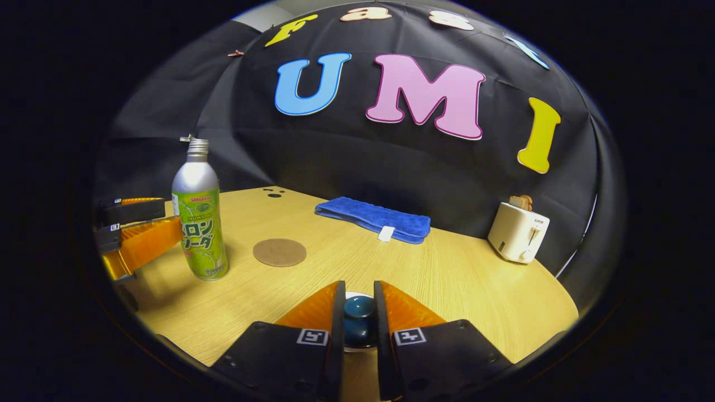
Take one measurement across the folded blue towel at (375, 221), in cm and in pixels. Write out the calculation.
Real span ≈ 35.7 cm
Edges: (315, 207), (428, 234)
Span in pixels = √((428 − 315)² + (234 − 207)²) = 116 px
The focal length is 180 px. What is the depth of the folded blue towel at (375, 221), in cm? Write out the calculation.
Depth = focal length × real span / span in pixels = 180 × 35.7 / 116 = 55.4 cm
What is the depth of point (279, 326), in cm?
6.2
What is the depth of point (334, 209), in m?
0.57
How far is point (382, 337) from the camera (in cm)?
6.4
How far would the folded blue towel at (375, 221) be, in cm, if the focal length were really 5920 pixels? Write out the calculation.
Depth = focal length × real span / span in pixels = 5920 × 35.7 / 116 = 1821.9 cm
